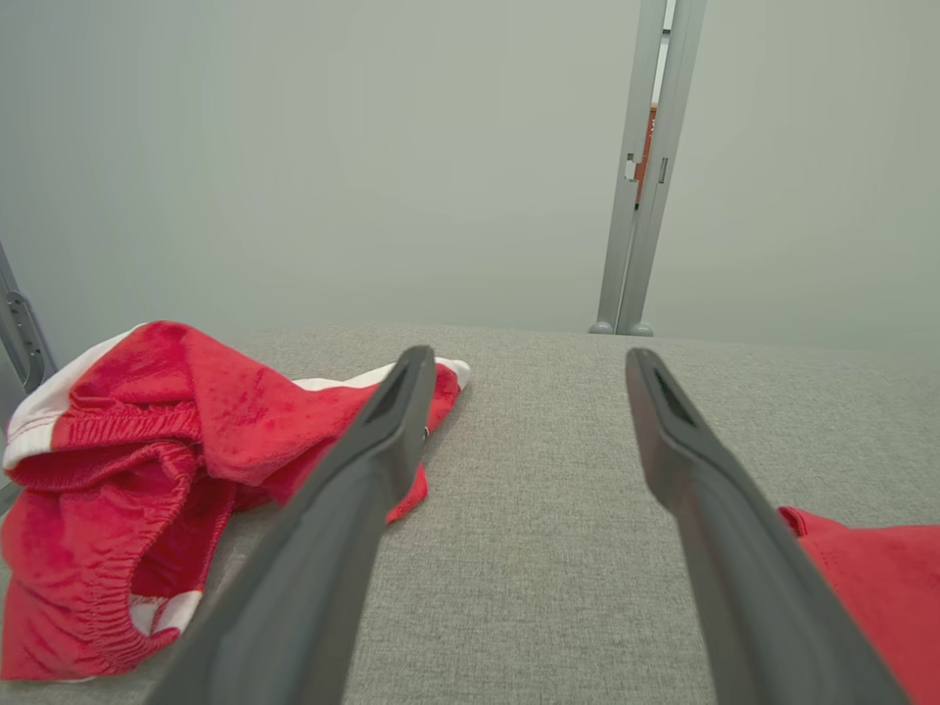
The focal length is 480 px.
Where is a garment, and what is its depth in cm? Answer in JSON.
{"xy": [168, 434], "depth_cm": 20.6}
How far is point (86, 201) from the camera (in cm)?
71.6
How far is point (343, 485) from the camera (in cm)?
7.2
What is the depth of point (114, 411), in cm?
21.3
